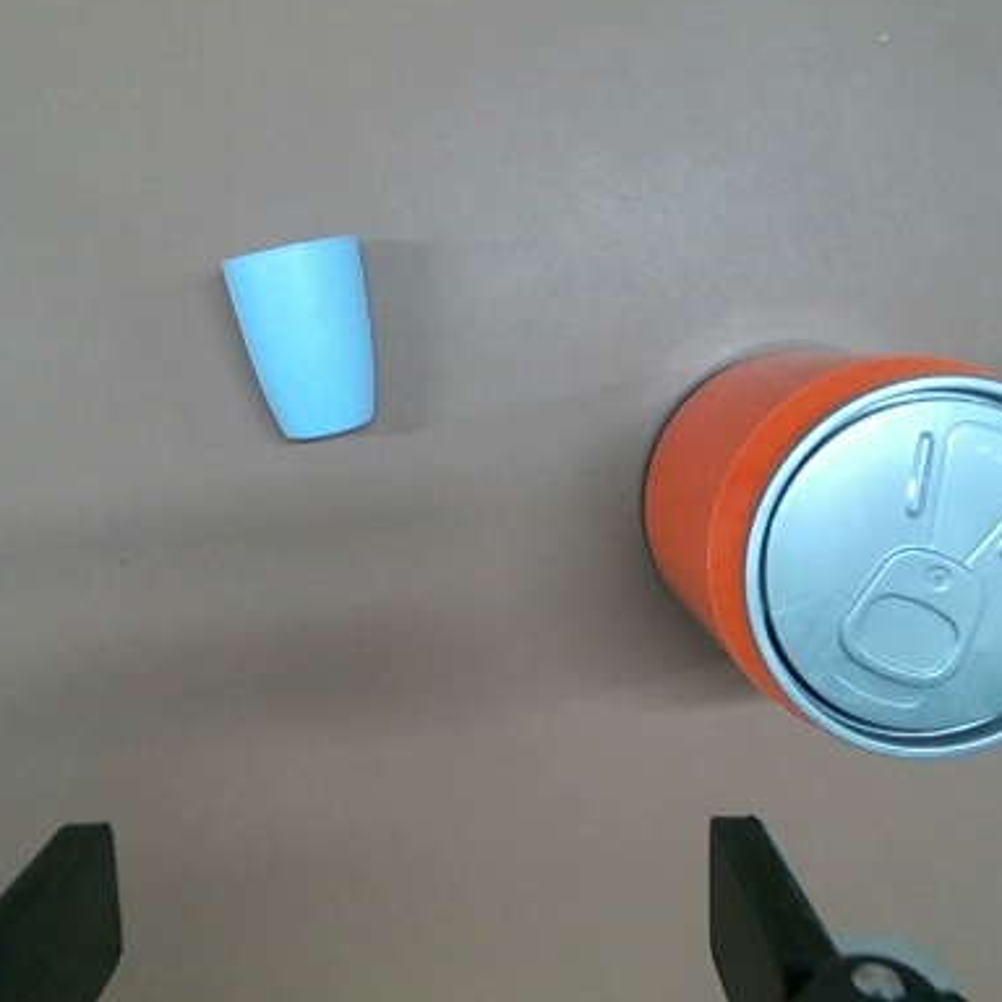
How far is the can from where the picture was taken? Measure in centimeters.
about 42.4 cm

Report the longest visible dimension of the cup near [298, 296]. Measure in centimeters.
about 10.7 cm

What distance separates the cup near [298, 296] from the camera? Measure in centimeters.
about 54.4 cm

